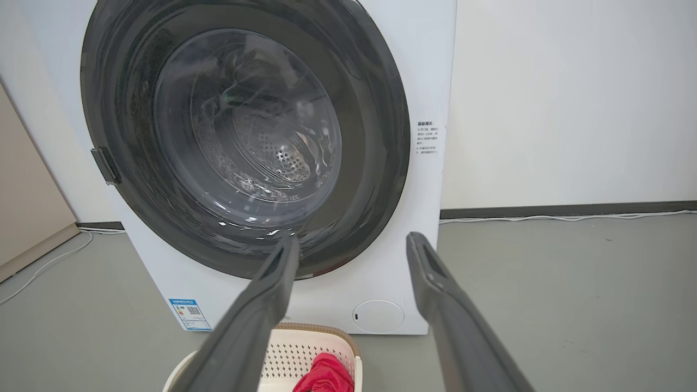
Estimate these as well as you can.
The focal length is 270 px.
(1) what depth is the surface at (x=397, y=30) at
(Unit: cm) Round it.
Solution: 32
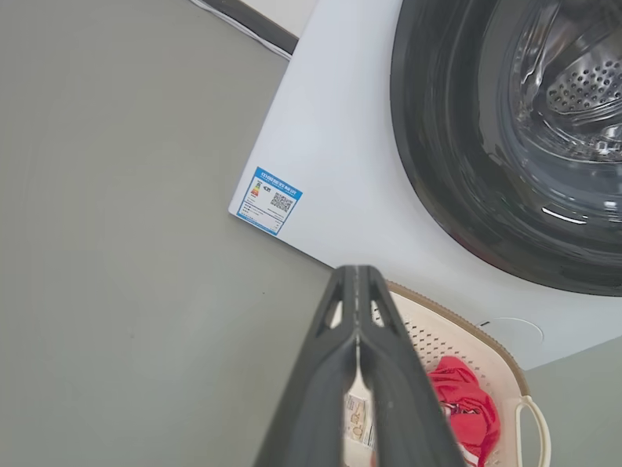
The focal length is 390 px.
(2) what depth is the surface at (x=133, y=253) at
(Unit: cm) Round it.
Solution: 52
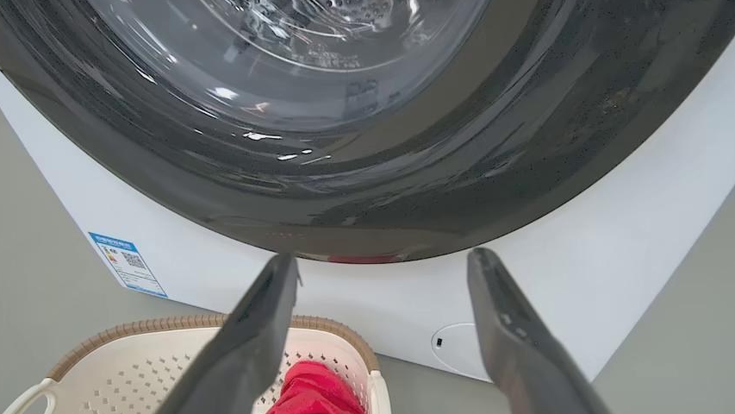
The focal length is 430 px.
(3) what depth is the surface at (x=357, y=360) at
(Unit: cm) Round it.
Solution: 36
